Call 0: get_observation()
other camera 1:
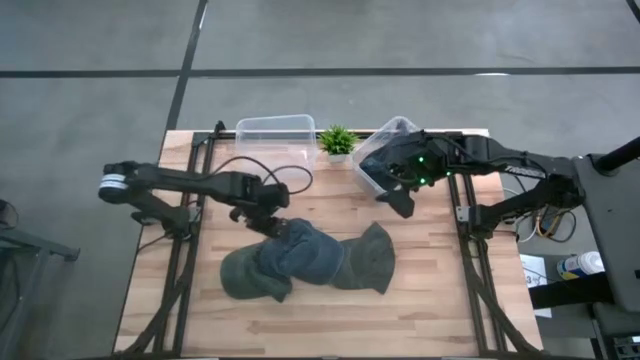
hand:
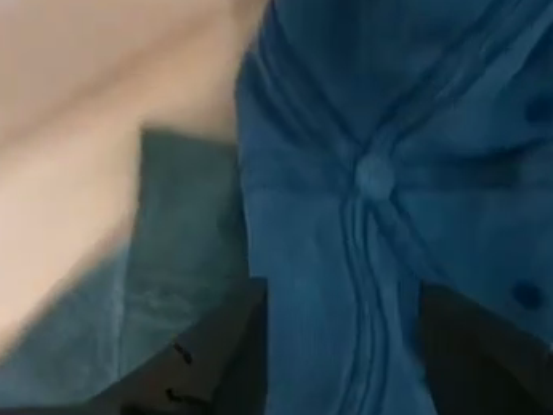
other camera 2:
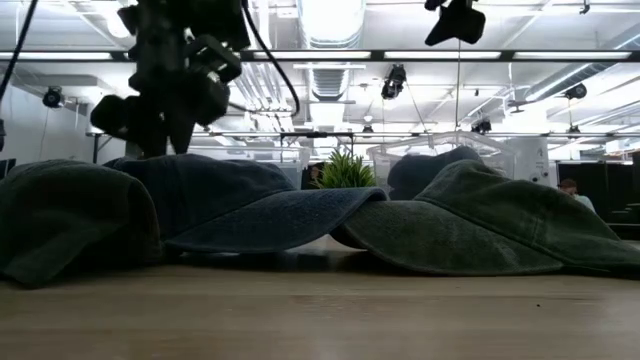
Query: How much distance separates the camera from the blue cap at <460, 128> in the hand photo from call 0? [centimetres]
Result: 15.0
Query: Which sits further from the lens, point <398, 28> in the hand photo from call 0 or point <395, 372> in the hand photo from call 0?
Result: point <395, 372> in the hand photo from call 0
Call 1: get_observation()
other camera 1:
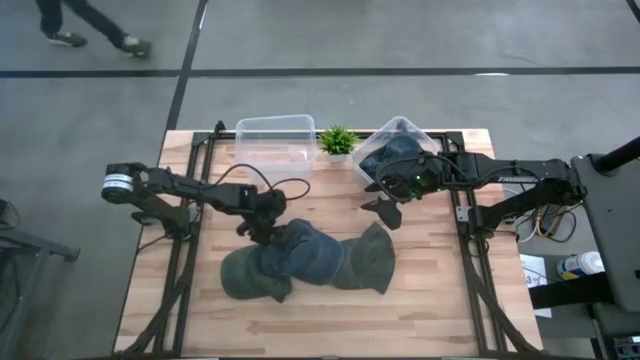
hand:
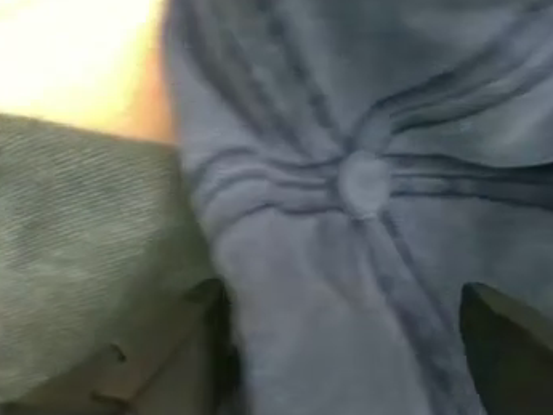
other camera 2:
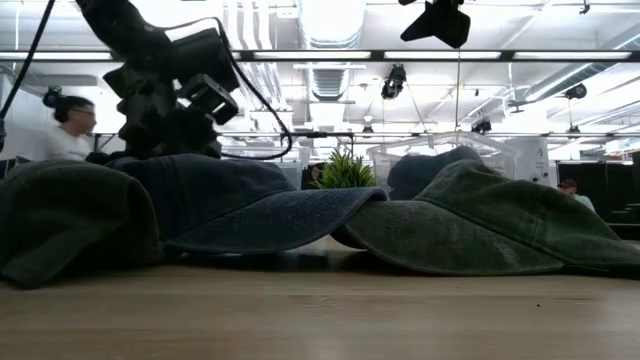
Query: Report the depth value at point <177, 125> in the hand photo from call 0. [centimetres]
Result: 17.4
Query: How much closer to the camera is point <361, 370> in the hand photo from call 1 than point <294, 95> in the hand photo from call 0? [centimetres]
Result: 5.8
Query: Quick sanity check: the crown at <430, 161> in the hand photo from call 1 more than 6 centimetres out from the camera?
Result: yes
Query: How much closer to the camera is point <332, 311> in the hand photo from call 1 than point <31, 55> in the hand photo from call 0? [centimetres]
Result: 5.0
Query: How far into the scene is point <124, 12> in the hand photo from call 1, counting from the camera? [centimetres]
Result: 9.9
